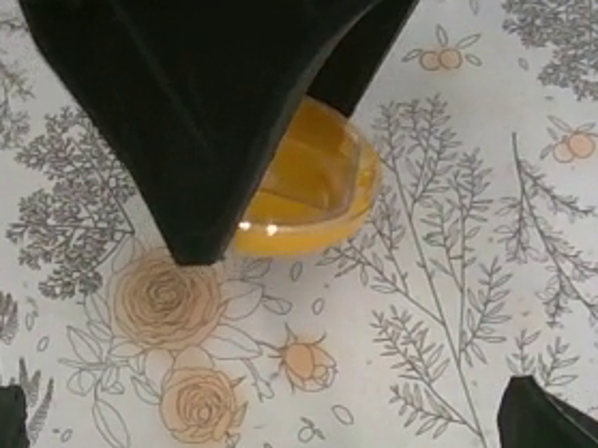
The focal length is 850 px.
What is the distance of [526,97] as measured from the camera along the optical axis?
1.089 ft

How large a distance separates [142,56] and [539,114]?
190 mm

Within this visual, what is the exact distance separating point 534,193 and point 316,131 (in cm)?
10.6

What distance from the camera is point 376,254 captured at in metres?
0.304

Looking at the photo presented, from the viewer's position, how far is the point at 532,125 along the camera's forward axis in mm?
327

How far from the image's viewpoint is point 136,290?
0.985ft

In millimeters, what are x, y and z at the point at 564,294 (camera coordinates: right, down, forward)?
(93, 25, 297)

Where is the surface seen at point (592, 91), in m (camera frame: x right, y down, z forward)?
(0.113, -0.050, 0.333)

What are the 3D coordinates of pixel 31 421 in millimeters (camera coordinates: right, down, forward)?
(-92, 67, 280)

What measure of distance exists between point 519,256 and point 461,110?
6.3 centimetres

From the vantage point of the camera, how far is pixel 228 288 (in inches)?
11.81

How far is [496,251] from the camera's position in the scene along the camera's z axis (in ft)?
0.998

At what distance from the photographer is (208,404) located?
28.2cm

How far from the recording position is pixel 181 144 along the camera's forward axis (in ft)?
0.642

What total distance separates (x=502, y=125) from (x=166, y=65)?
17.8 centimetres

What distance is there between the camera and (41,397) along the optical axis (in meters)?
0.284
